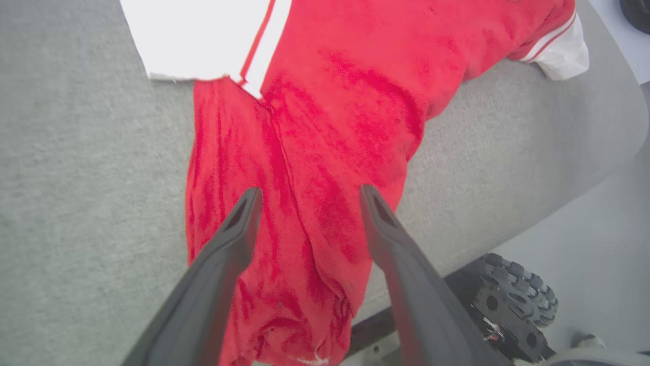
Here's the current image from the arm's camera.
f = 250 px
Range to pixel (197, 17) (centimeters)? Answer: It's about 15.5 centimeters away.
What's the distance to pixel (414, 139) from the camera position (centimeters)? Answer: It's about 17.7 centimeters away.
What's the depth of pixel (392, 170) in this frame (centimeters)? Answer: 17.0 centimeters, roughly.
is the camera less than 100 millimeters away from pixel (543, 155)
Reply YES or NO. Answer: NO
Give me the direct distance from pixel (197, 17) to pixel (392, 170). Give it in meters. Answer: About 0.161 meters, straight-line.
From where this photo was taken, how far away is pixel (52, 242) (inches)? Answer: Approximately 4.9 inches.
